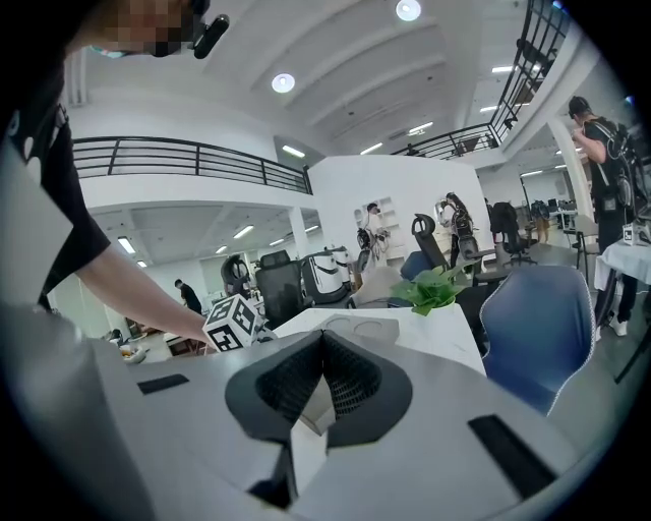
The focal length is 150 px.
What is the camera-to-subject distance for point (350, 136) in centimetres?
564.5

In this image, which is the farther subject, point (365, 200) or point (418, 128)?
point (418, 128)

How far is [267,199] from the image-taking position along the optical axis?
2.976 meters

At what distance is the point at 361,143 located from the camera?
6.179 metres

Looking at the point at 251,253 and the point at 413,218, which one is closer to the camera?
the point at 413,218

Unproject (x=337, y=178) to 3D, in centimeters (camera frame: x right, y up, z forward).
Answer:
(27.2, 203.1, 370.6)

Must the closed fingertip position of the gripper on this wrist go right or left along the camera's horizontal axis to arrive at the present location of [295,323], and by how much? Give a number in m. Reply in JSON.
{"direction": "left", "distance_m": 0.139}

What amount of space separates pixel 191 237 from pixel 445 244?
20.954 feet

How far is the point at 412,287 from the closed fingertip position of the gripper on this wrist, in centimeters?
34.7

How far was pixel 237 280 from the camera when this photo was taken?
0.740 meters

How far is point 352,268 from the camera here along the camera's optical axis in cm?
330.7

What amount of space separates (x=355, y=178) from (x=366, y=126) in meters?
3.971

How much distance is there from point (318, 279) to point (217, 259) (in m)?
5.624

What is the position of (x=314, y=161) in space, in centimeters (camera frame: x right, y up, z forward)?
(-50.2, 406.4, 587.6)

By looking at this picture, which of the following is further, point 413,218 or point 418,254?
point 413,218

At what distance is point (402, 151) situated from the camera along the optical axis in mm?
3898

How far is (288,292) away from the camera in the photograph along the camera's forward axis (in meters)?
1.560

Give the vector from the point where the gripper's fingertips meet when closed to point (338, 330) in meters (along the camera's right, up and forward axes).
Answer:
(0.041, -0.163, 0.319)

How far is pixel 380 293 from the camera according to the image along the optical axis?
123.1 cm

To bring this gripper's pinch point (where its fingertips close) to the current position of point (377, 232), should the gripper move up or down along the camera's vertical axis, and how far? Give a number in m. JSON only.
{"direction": "up", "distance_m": 0.581}

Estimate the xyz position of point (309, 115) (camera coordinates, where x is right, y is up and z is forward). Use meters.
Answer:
(-0.608, 5.093, 4.331)

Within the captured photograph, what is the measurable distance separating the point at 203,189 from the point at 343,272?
309.4 cm

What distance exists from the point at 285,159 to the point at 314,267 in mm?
4754

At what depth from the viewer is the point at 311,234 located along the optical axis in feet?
21.334

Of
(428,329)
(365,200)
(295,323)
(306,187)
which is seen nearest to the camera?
(428,329)

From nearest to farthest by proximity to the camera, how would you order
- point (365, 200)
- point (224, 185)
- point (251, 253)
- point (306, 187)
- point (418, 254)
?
point (418, 254) → point (224, 185) → point (365, 200) → point (306, 187) → point (251, 253)

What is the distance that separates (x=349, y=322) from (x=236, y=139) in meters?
4.306
